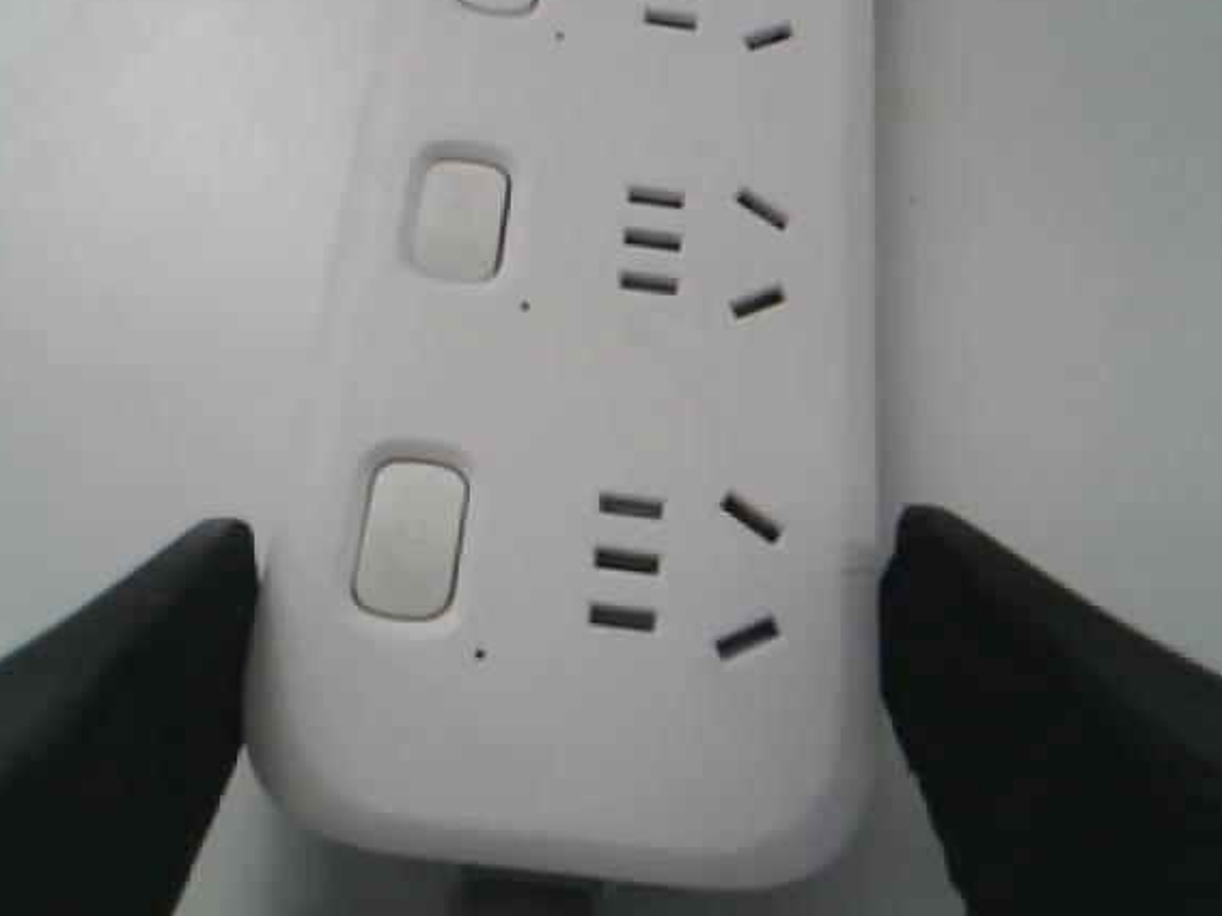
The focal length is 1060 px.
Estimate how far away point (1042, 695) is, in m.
0.090
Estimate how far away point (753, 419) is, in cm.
11.9
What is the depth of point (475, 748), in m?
0.104
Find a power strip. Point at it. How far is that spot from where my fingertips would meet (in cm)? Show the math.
Where the fingertips would meet: pixel (575, 633), depth ~ 12.0 cm
Power strip: pixel (567, 636), depth ~ 10.8 cm
Ahead = object depth - fingertip depth = 10.8 - 12.0 = -1.2 cm
Right of the fingertips ~ -0.1 cm
Down from the fingertips ~ -0.3 cm
Distance = sqrt(ahead**2 + right**2 + down**2) = sqrt((-1.2)**2 + (-0.1)**2 + (-0.3)**2) = 1.2 cm
